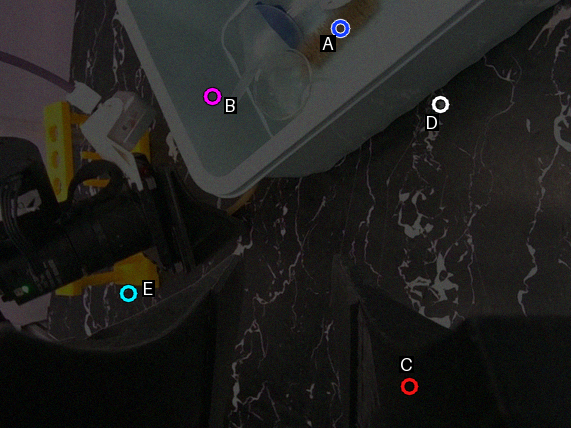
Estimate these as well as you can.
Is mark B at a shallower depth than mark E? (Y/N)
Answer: Y.
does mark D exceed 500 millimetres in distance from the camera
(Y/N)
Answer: N.
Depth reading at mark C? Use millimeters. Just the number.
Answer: 50
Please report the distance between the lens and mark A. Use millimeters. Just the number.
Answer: 348
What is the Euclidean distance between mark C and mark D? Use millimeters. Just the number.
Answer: 309
